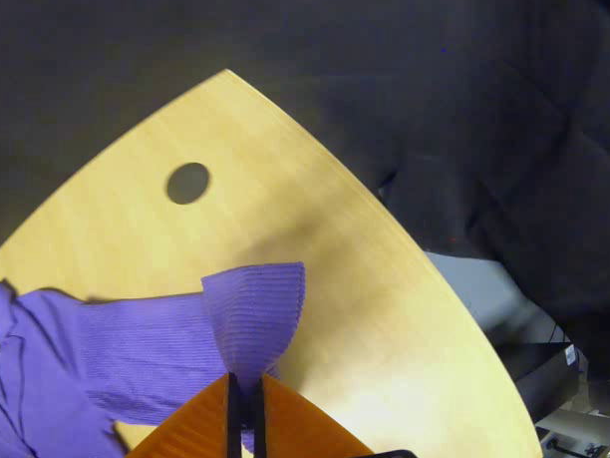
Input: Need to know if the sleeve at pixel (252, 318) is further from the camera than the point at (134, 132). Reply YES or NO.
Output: NO
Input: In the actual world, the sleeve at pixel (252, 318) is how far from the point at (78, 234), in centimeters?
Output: 32.1 centimetres
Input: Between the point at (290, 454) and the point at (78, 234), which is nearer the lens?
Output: the point at (290, 454)
